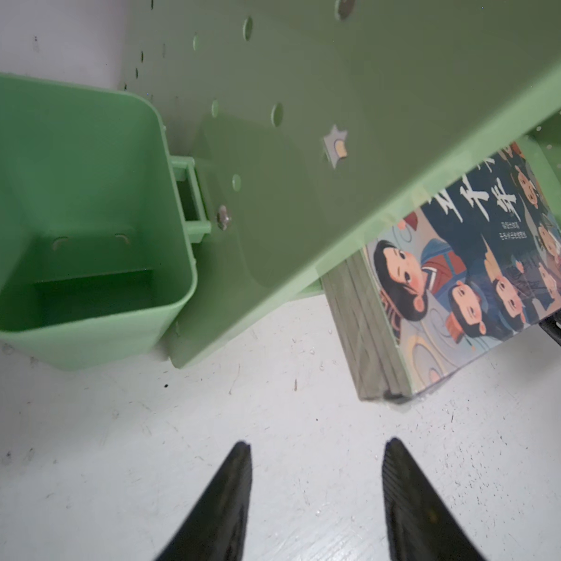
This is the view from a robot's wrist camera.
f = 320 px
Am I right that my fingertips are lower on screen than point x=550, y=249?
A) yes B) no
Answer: A) yes
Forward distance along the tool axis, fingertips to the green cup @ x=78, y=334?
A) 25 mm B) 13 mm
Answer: A) 25 mm
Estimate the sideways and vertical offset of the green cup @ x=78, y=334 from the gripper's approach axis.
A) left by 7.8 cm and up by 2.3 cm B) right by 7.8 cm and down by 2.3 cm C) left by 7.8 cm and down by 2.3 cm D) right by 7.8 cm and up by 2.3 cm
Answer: A) left by 7.8 cm and up by 2.3 cm
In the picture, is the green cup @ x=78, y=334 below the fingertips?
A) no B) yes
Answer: A) no
